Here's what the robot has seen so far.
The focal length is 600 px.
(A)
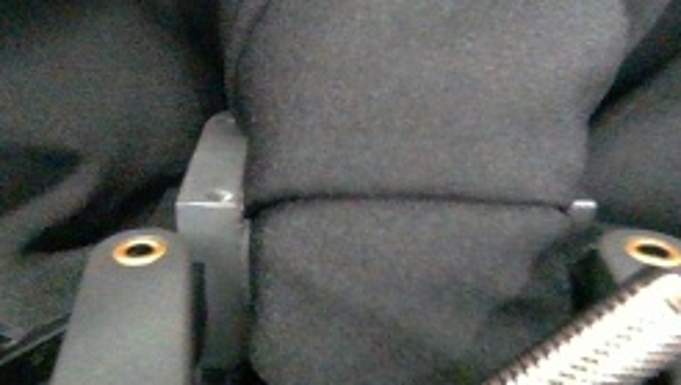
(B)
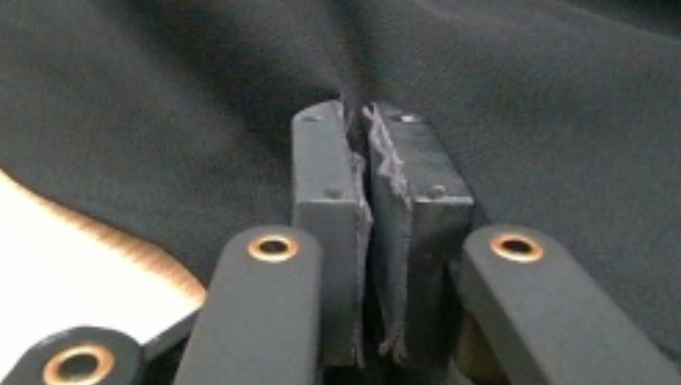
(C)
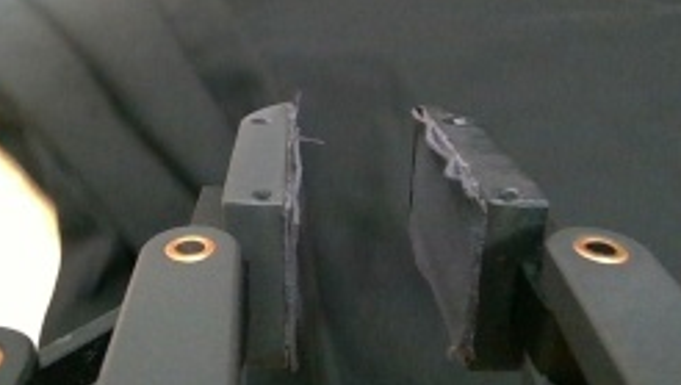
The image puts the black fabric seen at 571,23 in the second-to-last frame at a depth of 17.0 centimeters.
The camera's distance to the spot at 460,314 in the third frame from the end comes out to 7.7 centimeters.
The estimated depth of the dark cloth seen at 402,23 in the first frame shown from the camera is 7.7 centimeters.
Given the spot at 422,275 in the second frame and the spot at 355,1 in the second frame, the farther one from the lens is the spot at 355,1 in the second frame.
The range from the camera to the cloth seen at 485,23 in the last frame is 23.8 centimeters.
